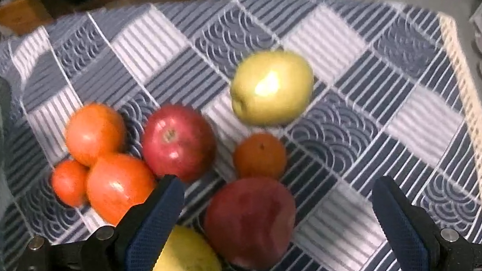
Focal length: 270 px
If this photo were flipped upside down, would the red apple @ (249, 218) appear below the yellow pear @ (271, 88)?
no
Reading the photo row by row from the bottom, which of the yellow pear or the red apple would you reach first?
the red apple
